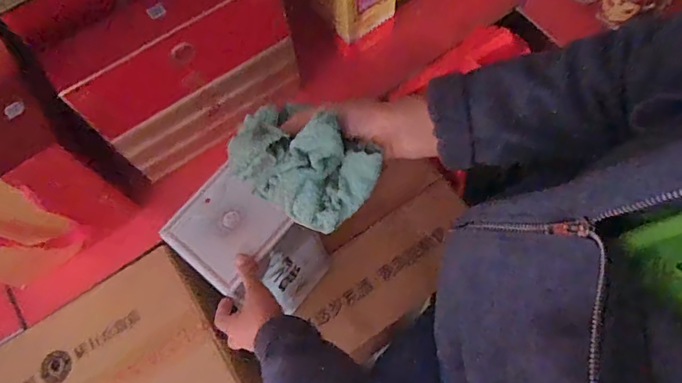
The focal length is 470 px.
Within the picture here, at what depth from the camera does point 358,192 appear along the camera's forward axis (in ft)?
1.39

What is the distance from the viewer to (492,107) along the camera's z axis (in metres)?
0.39

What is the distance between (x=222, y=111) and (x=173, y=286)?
30.0 centimetres

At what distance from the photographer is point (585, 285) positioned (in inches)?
9.54

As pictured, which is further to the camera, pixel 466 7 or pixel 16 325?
pixel 466 7

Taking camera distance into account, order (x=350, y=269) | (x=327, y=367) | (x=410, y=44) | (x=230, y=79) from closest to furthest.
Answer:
1. (x=327, y=367)
2. (x=230, y=79)
3. (x=350, y=269)
4. (x=410, y=44)

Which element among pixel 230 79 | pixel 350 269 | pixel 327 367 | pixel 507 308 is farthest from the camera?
pixel 350 269

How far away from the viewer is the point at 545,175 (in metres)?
0.39

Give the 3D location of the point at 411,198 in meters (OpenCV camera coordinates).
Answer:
(0.125, 0.013, 0.836)

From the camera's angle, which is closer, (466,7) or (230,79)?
(230,79)

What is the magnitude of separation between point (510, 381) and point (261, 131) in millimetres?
275

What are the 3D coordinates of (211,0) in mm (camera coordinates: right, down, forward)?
(-218, -320, 789)

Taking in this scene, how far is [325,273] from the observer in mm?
821

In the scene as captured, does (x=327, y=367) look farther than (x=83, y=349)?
No

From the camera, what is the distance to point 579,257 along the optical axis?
0.823 ft

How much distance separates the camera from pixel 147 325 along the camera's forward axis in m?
0.75

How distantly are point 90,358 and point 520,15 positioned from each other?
3.263ft

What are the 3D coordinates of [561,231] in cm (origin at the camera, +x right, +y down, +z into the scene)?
(12.4, 2.2, 26.4)

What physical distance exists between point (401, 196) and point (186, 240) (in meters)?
0.40

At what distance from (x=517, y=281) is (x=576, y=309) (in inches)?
1.90

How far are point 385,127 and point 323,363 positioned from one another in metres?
0.22

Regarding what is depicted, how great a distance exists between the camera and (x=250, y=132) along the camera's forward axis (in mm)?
411

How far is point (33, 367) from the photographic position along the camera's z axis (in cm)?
73.6
